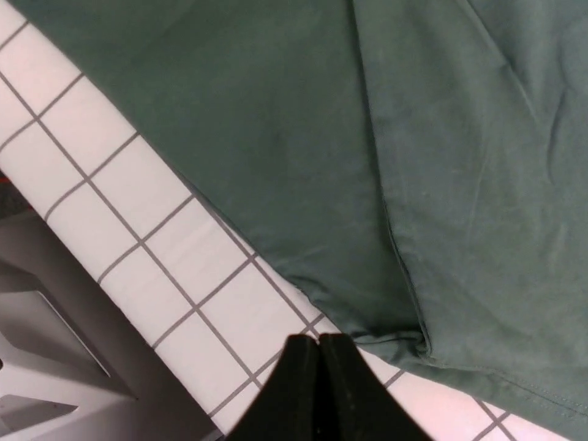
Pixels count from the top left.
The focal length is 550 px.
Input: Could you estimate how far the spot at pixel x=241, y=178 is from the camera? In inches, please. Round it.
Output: 12 inches.
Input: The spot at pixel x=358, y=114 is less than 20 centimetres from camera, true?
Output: Nope.
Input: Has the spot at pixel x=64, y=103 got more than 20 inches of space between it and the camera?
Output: Nope.
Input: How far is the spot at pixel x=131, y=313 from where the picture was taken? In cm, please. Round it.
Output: 31 centimetres.
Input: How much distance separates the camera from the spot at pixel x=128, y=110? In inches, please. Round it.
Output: 13 inches.
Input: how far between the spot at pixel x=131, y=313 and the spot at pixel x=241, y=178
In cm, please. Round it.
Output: 10 centimetres.
